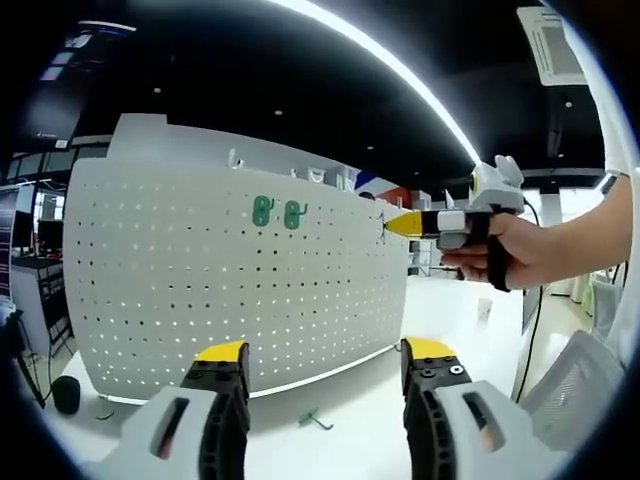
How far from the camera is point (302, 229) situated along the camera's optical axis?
339mm

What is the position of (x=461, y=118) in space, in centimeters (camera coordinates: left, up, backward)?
(-193.6, 174.9, -209.0)

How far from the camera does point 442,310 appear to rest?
2.684 feet

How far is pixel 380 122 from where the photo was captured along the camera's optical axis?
98.32 inches

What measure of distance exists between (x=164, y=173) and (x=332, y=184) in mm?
2827

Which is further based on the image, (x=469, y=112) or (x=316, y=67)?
(x=469, y=112)

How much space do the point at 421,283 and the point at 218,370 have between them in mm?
1744

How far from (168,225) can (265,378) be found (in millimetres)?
284

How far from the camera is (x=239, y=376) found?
0.074 m

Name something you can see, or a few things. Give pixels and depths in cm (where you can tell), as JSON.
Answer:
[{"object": "spare hook", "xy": [317, 421], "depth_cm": 23.6}, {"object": "white table", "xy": [350, 439]}]

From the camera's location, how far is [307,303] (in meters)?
0.348

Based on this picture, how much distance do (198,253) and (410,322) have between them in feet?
2.375

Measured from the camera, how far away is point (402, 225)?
236 mm

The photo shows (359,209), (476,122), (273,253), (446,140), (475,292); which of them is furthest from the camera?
(446,140)

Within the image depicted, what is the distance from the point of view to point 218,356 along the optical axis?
0.268 feet

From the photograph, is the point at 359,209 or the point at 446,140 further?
the point at 446,140

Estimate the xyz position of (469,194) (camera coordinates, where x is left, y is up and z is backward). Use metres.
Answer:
(-0.201, 0.068, -0.234)

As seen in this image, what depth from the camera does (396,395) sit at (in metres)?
0.299
